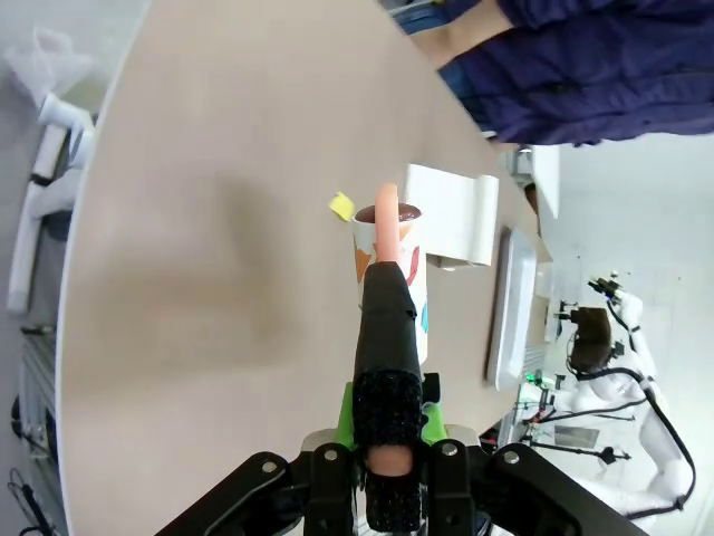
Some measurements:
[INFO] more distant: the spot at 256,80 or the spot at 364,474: the spot at 256,80
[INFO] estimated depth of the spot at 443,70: 700 mm
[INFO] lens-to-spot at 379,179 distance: 418 mm
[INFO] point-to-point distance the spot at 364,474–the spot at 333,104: 320 mm
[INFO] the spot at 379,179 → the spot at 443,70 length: 429 mm
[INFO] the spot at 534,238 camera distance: 1155 mm
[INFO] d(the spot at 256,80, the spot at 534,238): 1078 mm
